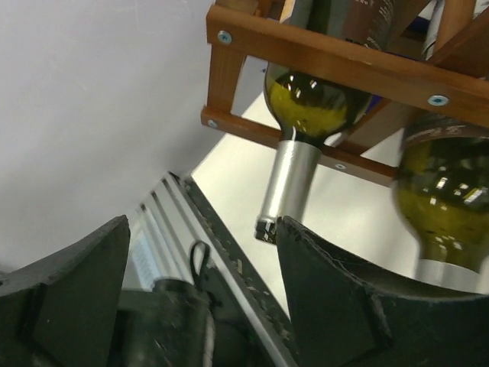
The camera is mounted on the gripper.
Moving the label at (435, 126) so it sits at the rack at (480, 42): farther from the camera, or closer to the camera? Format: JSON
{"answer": "closer"}
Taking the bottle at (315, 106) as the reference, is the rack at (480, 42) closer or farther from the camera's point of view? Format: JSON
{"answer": "closer"}
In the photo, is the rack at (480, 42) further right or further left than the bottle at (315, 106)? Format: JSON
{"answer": "right"}
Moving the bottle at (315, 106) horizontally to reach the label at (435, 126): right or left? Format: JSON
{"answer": "right"}
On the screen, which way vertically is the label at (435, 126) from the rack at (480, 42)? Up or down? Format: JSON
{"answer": "down"}
